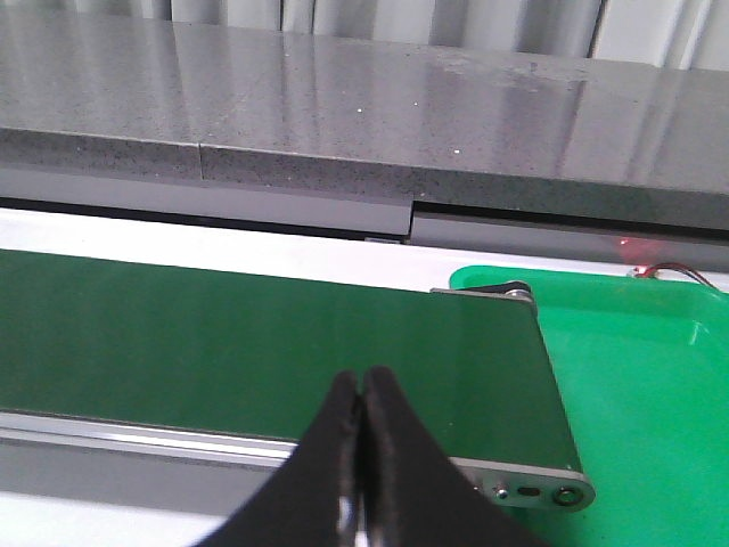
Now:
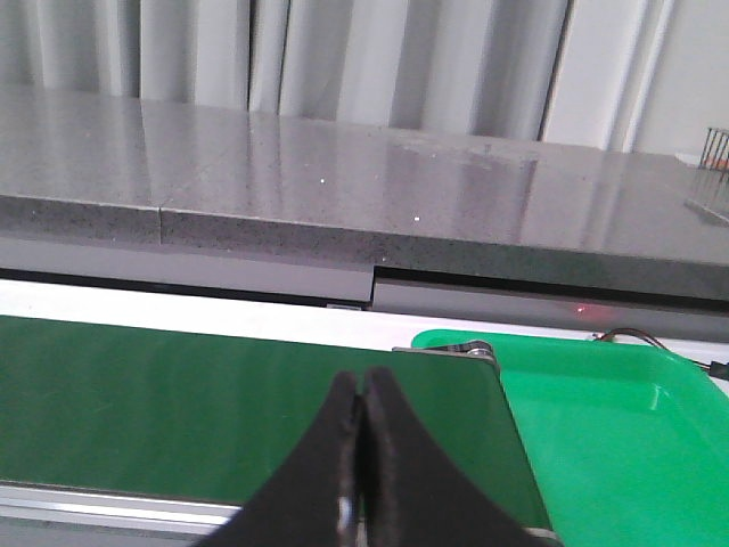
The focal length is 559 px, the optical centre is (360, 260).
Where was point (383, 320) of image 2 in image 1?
[421, 255]
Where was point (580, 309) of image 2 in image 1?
[623, 242]
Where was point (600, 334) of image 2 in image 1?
[643, 269]
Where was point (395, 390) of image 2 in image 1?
on the gripper
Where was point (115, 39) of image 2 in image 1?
out of view
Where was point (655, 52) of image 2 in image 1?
out of view
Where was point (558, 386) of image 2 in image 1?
[596, 322]
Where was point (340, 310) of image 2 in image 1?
[378, 244]
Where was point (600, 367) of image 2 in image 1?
[640, 304]
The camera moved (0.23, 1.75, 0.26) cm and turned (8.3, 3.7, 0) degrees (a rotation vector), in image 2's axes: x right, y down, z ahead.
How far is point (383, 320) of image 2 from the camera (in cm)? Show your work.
Same point in image 1: (421, 255)
Lens distortion: small
Without the rotation = (421, 255) rotated by (-8.3, -3.7, 0) degrees = (385, 336)
Parallax in y = 336 − 320 = 16 px
Pixels from centre = 336 − 260 = 76 px
Depth = (focal length × move down − pixels from centre × move ahead) / parallax = (559 × 1.75 − 76 × 0.26) / 16 = (978.25 − 19.76) / 16 = 958.49 / 16 = 59.9 cm
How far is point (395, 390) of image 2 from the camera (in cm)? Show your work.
Same point in image 1: it moves with the camera, so can't triangulate
Estimated depth ≈ 10.2 cm
